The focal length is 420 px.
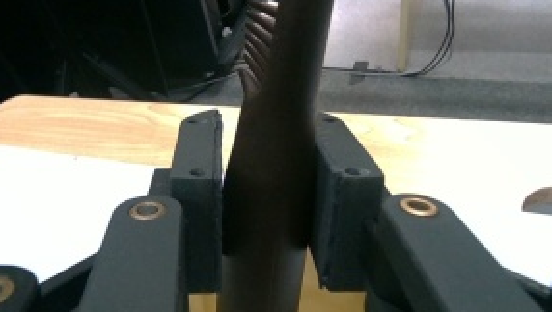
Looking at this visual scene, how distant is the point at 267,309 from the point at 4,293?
0.189 feet

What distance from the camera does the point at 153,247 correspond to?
0.063 metres

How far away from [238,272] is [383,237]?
0.035m

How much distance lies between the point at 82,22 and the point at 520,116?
4.351 feet

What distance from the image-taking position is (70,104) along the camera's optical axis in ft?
1.429

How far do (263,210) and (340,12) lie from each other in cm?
194.9

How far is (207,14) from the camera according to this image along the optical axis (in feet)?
4.432

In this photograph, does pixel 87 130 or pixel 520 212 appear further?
pixel 87 130

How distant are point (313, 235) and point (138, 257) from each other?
44 mm

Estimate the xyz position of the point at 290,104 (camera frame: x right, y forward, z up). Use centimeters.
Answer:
(0.3, 8.4, 1.0)

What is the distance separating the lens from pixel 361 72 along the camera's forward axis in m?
1.553

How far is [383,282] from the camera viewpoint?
0.078 metres

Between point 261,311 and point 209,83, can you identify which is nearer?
point 261,311

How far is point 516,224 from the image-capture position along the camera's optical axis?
0.246m

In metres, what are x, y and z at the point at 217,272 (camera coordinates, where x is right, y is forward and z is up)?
(-0.012, 0.085, -0.024)

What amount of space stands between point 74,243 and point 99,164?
79 mm

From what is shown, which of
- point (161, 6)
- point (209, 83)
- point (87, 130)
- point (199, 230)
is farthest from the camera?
point (209, 83)

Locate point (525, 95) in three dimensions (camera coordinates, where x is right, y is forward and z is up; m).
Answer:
(0.739, 1.338, 0.182)

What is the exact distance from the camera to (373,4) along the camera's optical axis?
190.8 cm

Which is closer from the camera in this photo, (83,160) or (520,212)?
(520,212)

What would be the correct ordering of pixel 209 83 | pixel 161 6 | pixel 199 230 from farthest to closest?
pixel 209 83
pixel 161 6
pixel 199 230

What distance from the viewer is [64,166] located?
33.5 centimetres

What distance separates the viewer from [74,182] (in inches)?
12.56
